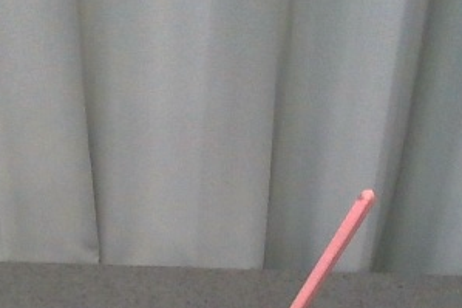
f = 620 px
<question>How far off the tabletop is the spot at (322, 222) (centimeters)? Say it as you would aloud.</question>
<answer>four centimetres</answer>
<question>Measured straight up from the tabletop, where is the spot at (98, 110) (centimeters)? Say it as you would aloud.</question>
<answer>sixteen centimetres</answer>
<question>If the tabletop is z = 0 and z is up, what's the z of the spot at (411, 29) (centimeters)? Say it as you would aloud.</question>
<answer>twenty-three centimetres</answer>
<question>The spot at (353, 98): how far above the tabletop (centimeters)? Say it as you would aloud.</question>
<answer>seventeen centimetres</answer>
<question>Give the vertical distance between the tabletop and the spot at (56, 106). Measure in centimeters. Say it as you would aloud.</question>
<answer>seventeen centimetres</answer>
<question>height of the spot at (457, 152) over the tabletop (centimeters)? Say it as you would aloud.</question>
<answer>eleven centimetres</answer>
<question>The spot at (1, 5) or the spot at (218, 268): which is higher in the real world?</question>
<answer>the spot at (1, 5)</answer>
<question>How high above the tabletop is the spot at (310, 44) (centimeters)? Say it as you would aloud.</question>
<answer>twenty-one centimetres</answer>
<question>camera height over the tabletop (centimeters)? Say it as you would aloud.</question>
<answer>thirty-five centimetres</answer>
